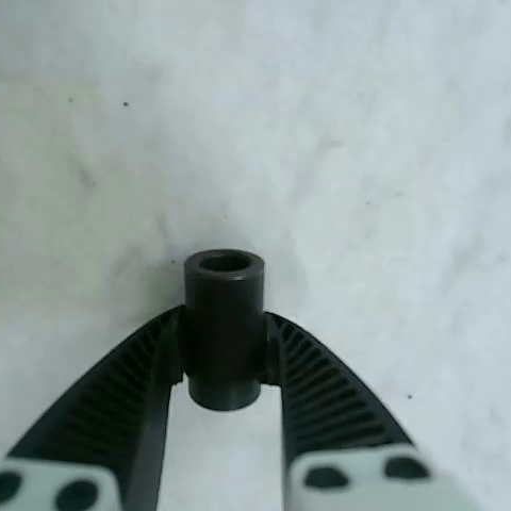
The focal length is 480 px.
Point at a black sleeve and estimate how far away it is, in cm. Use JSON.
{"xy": [224, 286], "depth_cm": 11.7}
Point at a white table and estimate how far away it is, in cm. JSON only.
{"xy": [49, 127], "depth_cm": 12.9}
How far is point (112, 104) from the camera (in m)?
0.129
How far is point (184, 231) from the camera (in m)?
0.141
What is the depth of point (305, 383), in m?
0.104
